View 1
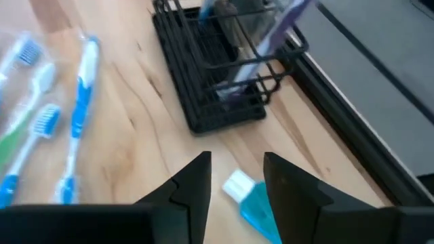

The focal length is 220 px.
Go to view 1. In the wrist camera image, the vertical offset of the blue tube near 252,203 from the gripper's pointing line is 68 millimetres down.
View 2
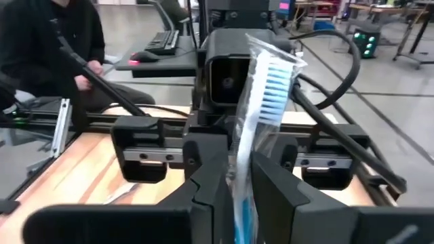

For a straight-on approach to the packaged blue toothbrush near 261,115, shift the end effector 12 millimetres to the right and 19 millimetres up.
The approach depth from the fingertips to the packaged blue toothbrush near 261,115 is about 11 millimetres.
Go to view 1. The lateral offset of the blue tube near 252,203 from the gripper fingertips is 18 millimetres to the right.
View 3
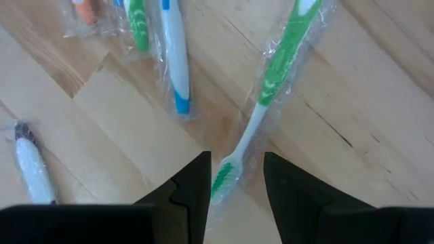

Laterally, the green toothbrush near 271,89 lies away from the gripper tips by 19 millimetres to the right.
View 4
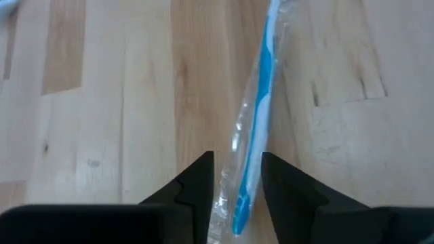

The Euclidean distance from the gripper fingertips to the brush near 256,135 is 27 millimetres.
